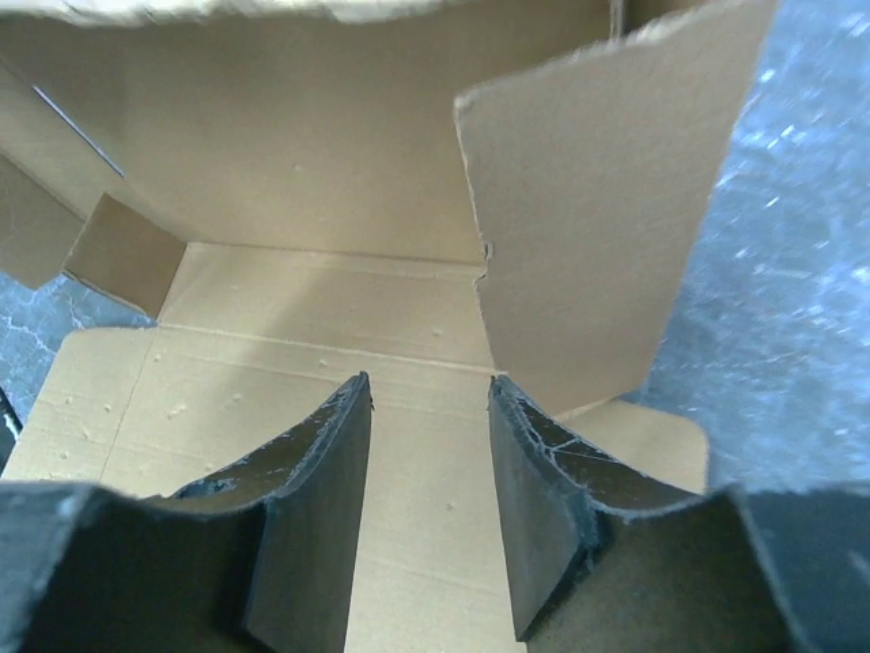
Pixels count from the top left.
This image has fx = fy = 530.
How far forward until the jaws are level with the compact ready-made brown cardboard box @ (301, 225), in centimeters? 14.5 centimeters
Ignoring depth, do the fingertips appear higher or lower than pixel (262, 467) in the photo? higher
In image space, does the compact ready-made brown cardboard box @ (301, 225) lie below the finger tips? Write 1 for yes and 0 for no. 0
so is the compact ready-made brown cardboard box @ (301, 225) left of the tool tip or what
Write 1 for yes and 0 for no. 1
